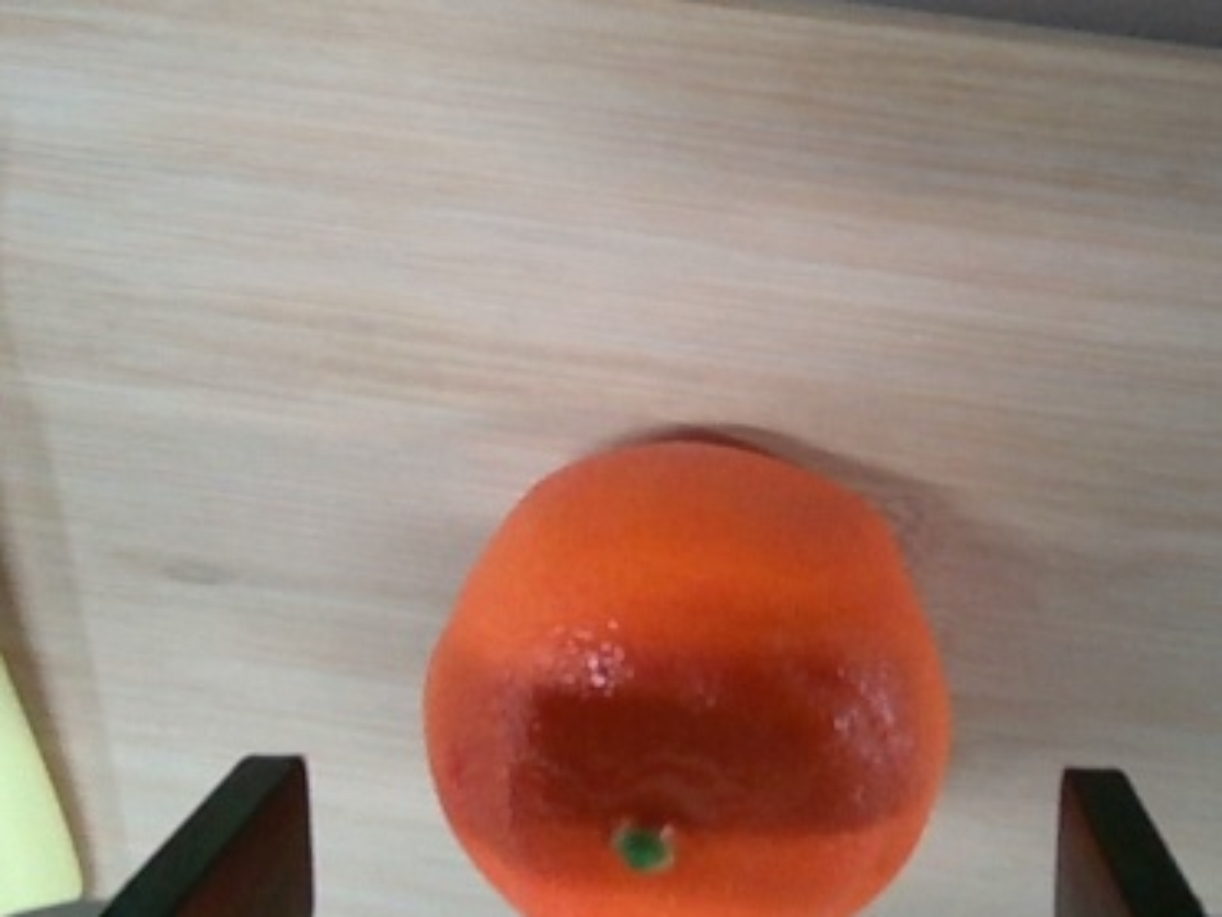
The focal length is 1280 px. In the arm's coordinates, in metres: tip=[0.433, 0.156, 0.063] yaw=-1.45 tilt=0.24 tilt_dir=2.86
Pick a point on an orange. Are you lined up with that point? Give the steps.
Orange: pixel (694, 718)
Spot straight below the gripper: (685, 837)
Error right in the picture: about 0.002 m
Error up in the picture: about 0.017 m
Picture right, in the arm's axes = (cos(yaw), sin(yaw)) = (cos(-1.45), sin(-1.45)) = (0.121, -0.993)
Picture up, in the arm's axes = (-sin(yaw), cos(yaw)) = (0.993, 0.121)
Move = error right * picture right + error up * picture up = 0.002 * (0.121, -0.993) + 0.017 * (0.993, 0.121) = (0.017, 0.000) m
New position = tip + move = (0.433, 0.156) + (0.017, 0.000) = (0.450, 0.156) m
Length of the move = sqrt(0.017^2 + 0.000^2) = 0.017 m
Lined up (within 0.02 m)? 0.017 < 0.02, so yes
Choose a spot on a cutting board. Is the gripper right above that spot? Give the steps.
Cutting board: pixel (1210, 359)
Spot straight below the gripper: (685, 837)
Error right in the picture: about 0.074 m
Error up in the picture: about 0.048 m
Picture right, in the arm's axes = (cos(yaw), sin(yaw)) = (cos(-1.45), sin(-1.45)) = (0.121, -0.993)
Picture up, in the arm's axes = (-sin(yaw), cos(yaw)) = (0.993, 0.121)
Move = error right * picture right + error up * picture up = 0.074 * (0.121, -0.993) + 0.048 * (0.993, 0.121) = (0.057, -0.068) m
New position = tip + move = (0.433, 0.156) + (0.057, -0.068) = (0.490, 0.088) m
Length of the move = sqrt(0.057^2 + (-0.068)^2) = 0.089 m
Lined up (within 0.02 m)? 0.089 >= 0.02, so no
